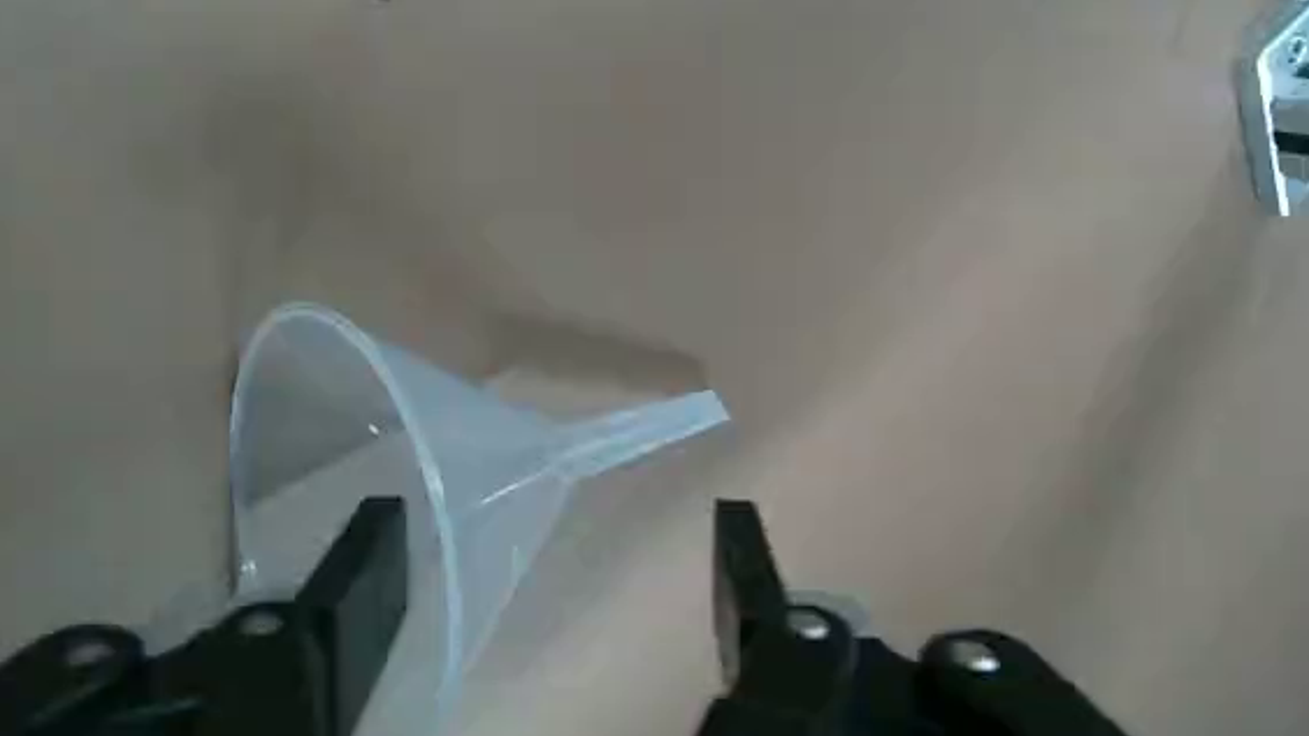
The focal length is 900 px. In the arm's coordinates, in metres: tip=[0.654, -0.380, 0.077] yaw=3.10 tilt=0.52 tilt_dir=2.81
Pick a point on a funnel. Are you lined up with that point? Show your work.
Funnel: at (340, 421)
Where the gripper would land: (503, 481)
Error right in the image ≈ -0.023 m
Error up in the image ≈ -0.004 m
Image right, in the arm's axes = (cos(yaw), sin(yaw)) = (cos(3.10), sin(3.10)) = (-0.999, 0.042)
Image up, in the arm's axes = (-sin(yaw), cos(yaw)) = (-0.042, -0.999)
Move = error right × image right + error up × image up = -0.023 × (-0.999, 0.042) + (-0.004) × (-0.042, -0.999) = (0.023, 0.003) m
New position = tip + move = (0.654, -0.380) + (0.023, 0.003) = (0.677, -0.377) m
Length of the move = √(0.023² + 0.003²) = 0.023 m
Lined up (within 0.02 m)? 0.023 ≥ 0.02, so no
